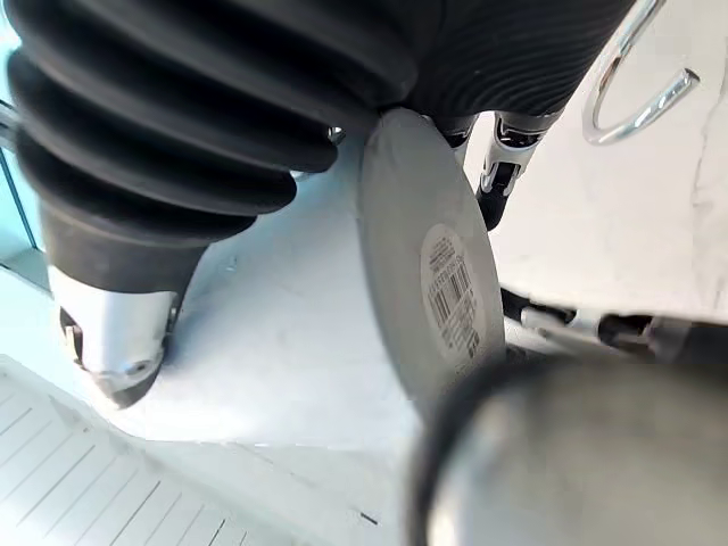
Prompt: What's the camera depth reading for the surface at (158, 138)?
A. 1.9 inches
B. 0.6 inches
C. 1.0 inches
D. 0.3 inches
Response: A.

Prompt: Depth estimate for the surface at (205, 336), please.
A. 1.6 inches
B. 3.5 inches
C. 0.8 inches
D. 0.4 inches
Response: B.

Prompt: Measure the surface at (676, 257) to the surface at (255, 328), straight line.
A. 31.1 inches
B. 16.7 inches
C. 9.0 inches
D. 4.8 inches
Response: A.

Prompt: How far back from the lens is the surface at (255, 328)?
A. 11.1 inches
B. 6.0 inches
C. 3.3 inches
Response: C.

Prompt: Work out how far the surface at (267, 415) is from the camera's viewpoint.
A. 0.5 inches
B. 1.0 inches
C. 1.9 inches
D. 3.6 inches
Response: D.

